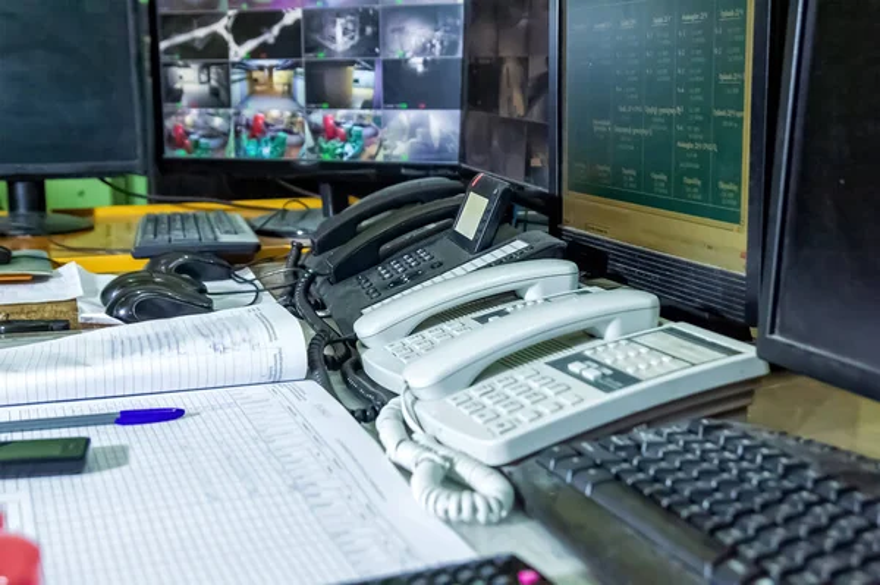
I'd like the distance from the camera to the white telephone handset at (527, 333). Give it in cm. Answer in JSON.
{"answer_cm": 98.3}
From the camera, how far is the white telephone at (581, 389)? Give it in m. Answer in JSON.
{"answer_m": 0.921}
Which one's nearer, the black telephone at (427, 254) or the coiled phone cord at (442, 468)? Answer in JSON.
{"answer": "coiled phone cord"}
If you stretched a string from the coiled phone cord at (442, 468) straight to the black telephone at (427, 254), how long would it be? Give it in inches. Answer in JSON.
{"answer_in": 14.9}
